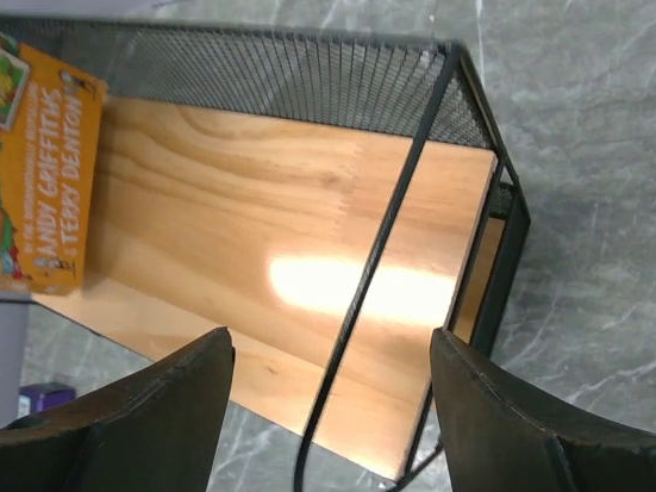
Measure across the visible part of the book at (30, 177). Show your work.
Real span ≈ 13.4 cm
Endpoints: (30, 47), (30, 291)
Span in pixels = 291 − 47 = 244 px
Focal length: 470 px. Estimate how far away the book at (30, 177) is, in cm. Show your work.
Depth = focal length × real span / span in pixels = 470 × 13.4 / 244 = 25.8 cm
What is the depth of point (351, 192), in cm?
22.4
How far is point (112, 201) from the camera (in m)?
0.29
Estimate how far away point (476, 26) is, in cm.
37.0
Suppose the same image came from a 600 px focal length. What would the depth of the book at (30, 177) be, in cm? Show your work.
Depth = focal length × real span / span in pixels = 600 × 13.4 / 244 = 33.0 cm
